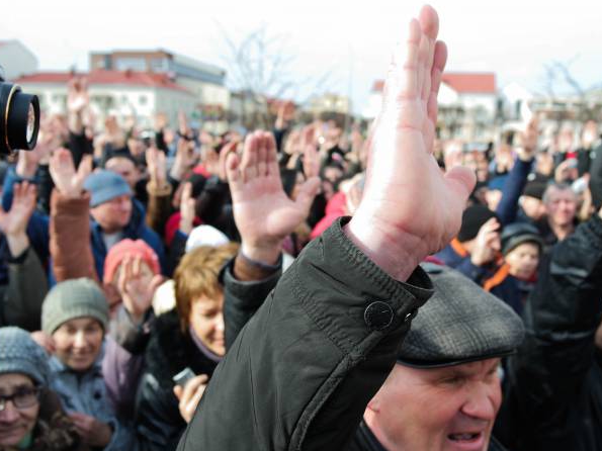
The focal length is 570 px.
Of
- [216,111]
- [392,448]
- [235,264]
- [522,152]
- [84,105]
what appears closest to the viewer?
[392,448]

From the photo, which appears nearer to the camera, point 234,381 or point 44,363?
point 234,381

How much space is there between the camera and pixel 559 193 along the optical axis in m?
5.48

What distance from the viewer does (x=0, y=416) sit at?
2.16 meters

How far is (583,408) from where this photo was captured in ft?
7.29

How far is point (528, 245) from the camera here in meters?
4.14

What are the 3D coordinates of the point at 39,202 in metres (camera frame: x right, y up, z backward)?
(-2.43, 0.21, -5.40)

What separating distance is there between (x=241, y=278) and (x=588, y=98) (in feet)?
90.0

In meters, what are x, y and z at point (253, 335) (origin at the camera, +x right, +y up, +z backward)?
(-0.08, -0.17, -0.91)

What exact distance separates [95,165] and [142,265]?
6.32 m

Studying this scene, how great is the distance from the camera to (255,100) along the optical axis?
15526 millimetres

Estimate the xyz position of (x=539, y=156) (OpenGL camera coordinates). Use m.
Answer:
(4.78, 1.39, -11.37)

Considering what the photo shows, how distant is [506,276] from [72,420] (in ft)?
8.65

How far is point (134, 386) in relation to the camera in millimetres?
2785

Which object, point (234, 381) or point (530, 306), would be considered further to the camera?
point (530, 306)

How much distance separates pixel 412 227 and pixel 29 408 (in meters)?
2.00

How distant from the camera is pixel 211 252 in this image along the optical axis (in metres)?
2.63

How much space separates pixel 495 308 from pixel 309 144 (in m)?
5.84

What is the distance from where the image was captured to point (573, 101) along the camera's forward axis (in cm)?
2747

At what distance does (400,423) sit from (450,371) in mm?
191

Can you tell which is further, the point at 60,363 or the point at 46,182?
the point at 46,182

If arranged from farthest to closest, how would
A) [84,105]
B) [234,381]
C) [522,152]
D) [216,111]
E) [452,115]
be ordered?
[452,115] > [216,111] > [84,105] > [522,152] > [234,381]

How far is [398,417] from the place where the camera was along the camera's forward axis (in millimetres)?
1509
